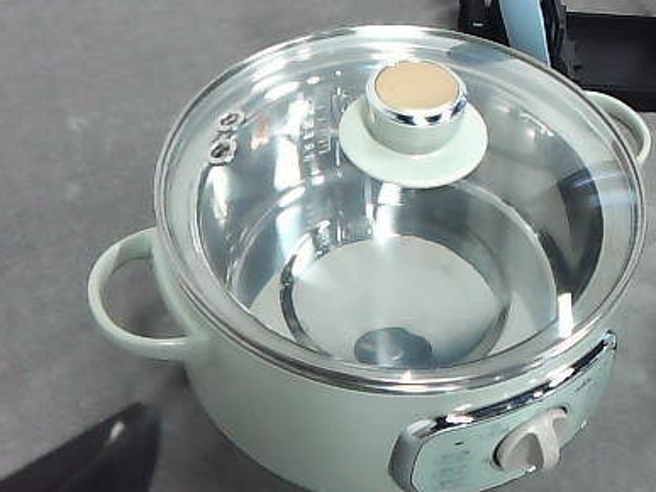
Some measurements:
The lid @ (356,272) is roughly 238 millimetres across.
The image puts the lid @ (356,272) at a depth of 474 millimetres.
